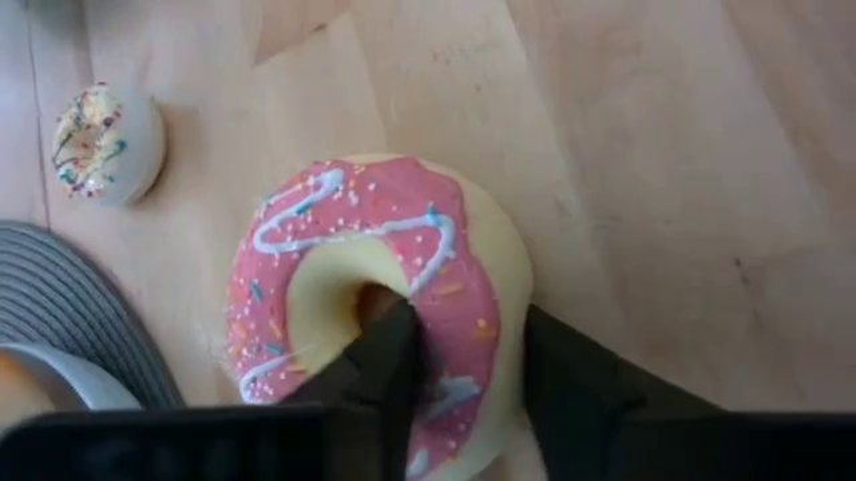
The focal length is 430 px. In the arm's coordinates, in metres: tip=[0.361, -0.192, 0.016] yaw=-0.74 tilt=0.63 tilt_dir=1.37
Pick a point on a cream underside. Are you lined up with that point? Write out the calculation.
Cream underside: pixel (343, 266)
Spot straight below the gripper: (471, 322)
Gap right in the picture ≈ -0.026 m
Gap up in the picture ≈ 0.014 m
Picture right, in the arm's axes = (cos(yaw), sin(yaw)) = (cos(-0.74), sin(-0.74)) = (0.738, -0.674)
Picture up, in the arm's axes = (-sin(yaw), cos(yaw)) = (0.674, 0.738)
Move = gap right * picture right + gap up * picture up = -0.026 * (0.738, -0.674) + 0.014 * (0.674, 0.738) = (-0.010, 0.028) m
Target = tip + move = (0.361, -0.192) + (-0.010, 0.028) = (0.351, -0.164) m
Distance to move = sqrt((-0.010)^2 + 0.028^2) = 0.030 m
Lined up (within 0.02 m)? 0.030 >= 0.02, so no
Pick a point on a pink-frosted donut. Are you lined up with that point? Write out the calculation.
Pink-frosted donut: pixel (379, 219)
Spot straight below the gripper: (471, 322)
Gap right in the picture ≈ -0.014 m
Gap up in the picture ≈ 0.023 m
Picture right, in the arm's axes = (cos(yaw), sin(yaw)) = (cos(-0.74), sin(-0.74)) = (0.738, -0.674)
Picture up, in the arm's axes = (-sin(yaw), cos(yaw)) = (0.674, 0.738)
Move = gap right * picture right + gap up * picture up = -0.014 * (0.738, -0.674) + 0.023 * (0.674, 0.738) = (0.005, 0.026) m
Target = tip + move = (0.361, -0.192) + (0.005, 0.026) = (0.366, -0.166) m
Distance to move = sqrt(0.005^2 + 0.026^2) = 0.026 m
Lined up (within 0.02 m)? 0.026 >= 0.02, so no
